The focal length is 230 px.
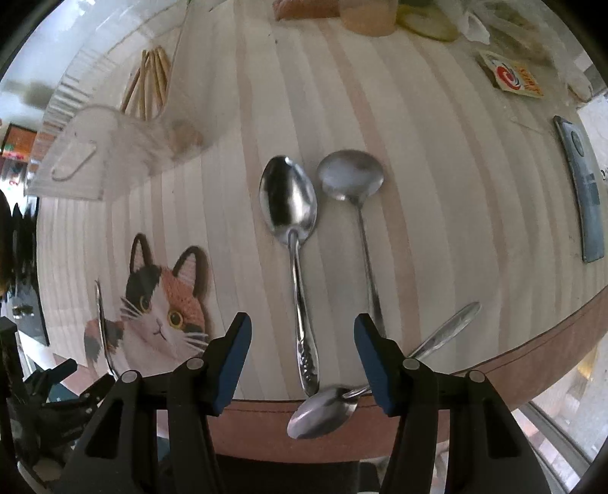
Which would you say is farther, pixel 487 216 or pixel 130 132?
pixel 487 216

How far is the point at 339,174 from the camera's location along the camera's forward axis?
14.0 cm

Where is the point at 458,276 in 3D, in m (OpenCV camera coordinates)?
(0.101, 0.012, 0.129)

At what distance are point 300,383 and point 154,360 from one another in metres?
0.14

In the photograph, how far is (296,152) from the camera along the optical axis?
14.6 cm

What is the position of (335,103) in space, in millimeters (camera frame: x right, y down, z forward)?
(23, -111, 141)

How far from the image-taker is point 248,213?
0.496 feet

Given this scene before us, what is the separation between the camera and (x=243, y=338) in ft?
0.33

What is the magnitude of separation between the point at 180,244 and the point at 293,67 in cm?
17.1

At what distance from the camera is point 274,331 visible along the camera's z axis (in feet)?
0.48

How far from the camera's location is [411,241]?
134 mm

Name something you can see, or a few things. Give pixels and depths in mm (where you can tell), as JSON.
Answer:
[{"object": "printed packet", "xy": [511, 76]}, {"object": "large spoon", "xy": [295, 243], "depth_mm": 144}, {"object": "ladle", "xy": [355, 198], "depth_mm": 139}, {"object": "clear plastic holder", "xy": [99, 152]}, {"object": "teaspoon", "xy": [323, 412], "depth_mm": 131}, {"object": "dark remote", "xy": [583, 190]}]

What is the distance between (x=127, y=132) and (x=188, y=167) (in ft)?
0.21

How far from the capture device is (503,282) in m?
0.12

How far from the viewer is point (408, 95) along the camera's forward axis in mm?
132

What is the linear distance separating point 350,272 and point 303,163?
0.08 metres

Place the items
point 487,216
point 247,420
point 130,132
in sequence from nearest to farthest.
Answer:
point 130,132 < point 487,216 < point 247,420

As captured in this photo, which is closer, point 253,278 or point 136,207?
point 253,278
